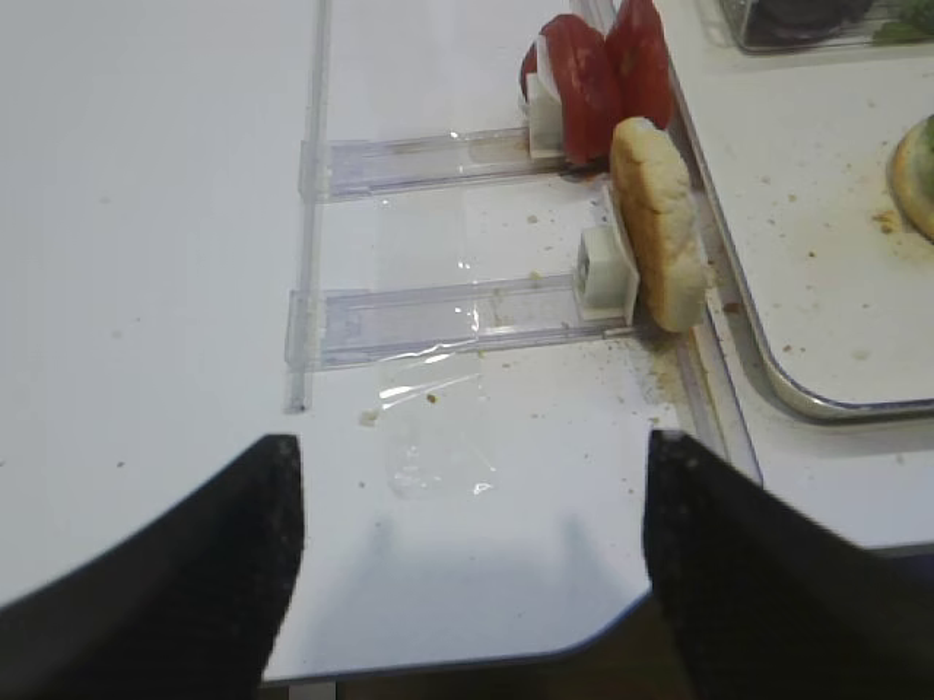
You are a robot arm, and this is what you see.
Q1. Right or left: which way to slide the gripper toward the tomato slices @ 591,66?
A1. right

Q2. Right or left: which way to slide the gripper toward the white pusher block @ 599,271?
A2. right

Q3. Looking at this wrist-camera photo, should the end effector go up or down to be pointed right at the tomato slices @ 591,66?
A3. up

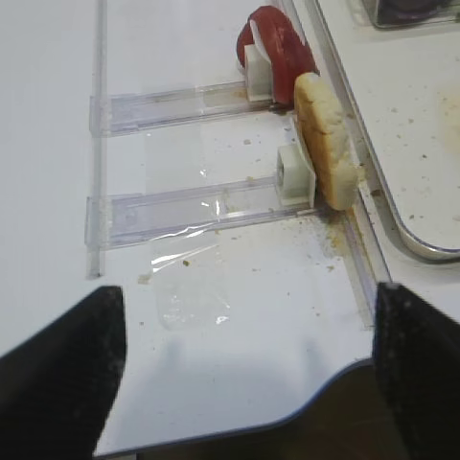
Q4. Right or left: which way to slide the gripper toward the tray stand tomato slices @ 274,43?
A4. right

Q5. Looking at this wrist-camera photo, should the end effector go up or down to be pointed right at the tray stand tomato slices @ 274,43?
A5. up

